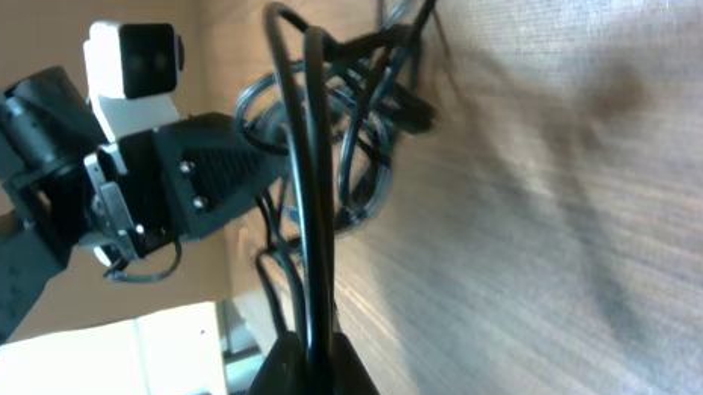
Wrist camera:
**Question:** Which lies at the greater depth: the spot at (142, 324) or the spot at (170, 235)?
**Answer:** spot at (142, 324)

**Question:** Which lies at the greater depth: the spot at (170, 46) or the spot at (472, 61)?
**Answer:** spot at (170, 46)

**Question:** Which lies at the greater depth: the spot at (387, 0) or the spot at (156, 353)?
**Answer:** spot at (156, 353)

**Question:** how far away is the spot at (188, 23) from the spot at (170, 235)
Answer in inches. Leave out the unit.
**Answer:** 25.3

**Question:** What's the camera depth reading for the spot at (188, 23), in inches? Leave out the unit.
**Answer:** 31.5

